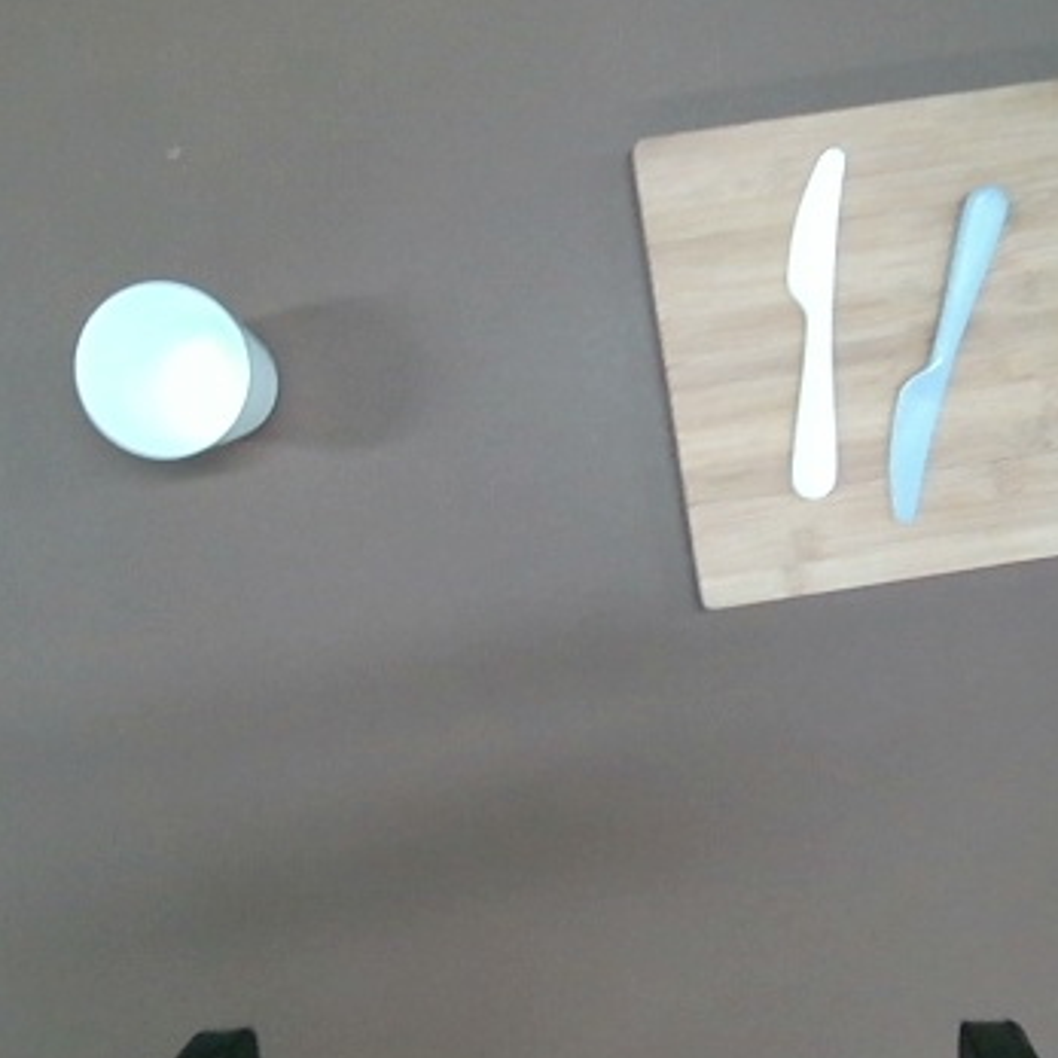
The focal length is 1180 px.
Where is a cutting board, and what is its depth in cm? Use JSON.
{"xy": [1056, 455], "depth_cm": 61.0}
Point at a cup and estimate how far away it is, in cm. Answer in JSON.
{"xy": [175, 379], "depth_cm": 52.2}
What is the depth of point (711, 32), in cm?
58.8
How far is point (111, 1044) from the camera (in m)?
0.64
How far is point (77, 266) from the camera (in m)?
0.59
